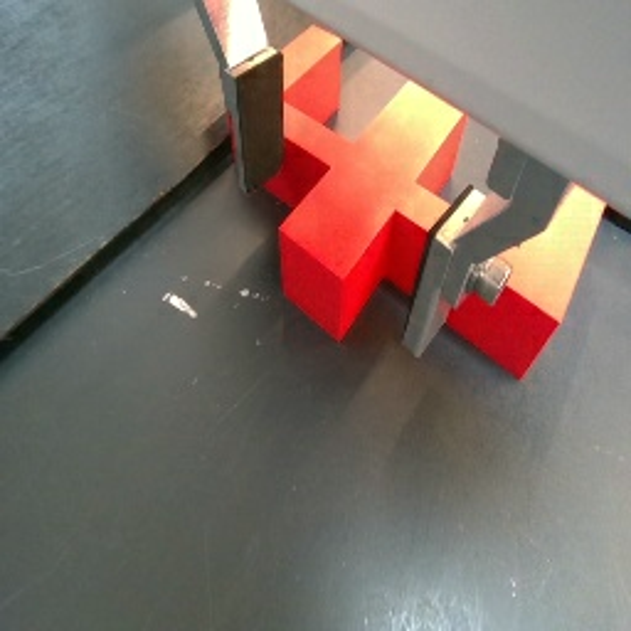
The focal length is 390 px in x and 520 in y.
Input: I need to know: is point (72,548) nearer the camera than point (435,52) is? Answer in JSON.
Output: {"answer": false}
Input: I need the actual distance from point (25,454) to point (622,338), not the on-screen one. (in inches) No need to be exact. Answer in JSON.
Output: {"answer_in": 9}
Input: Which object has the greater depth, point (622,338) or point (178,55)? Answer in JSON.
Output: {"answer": "point (178,55)"}
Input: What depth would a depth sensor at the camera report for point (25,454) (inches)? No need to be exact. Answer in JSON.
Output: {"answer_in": 5}
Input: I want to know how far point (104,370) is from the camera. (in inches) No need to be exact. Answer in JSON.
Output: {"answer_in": 6}
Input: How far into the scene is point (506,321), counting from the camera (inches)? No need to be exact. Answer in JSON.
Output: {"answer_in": 5}
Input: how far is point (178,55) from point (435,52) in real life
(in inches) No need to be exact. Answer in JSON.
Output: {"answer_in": 7}
